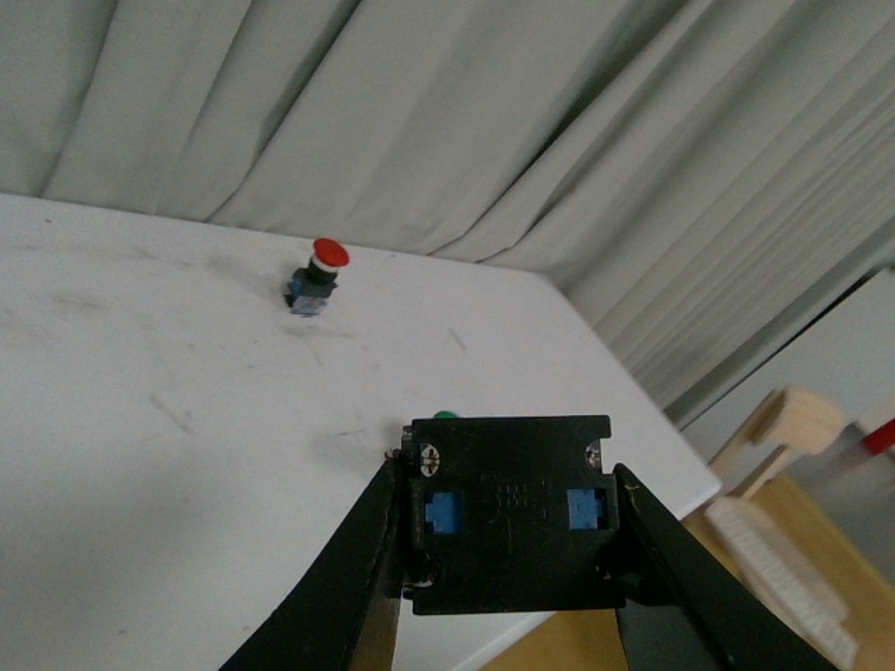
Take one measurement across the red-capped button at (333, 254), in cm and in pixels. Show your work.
Real span ≈ 3.4 cm
Endpoints: (317, 239), (343, 264)
Span in pixels = √((343 - 317)² + (264 - 239)²) = 36 px
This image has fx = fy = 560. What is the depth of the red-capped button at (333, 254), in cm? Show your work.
Distance = focal length × real span / span in pixels = 560 × 3.4 / 36 = 52.9 cm
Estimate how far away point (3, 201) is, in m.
0.441
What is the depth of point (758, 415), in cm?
127.2
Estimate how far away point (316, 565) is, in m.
0.071
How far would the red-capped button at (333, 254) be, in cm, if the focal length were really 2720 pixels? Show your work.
Distance = focal length × real span / span in pixels = 2720 × 3.4 / 36 = 256.9 cm
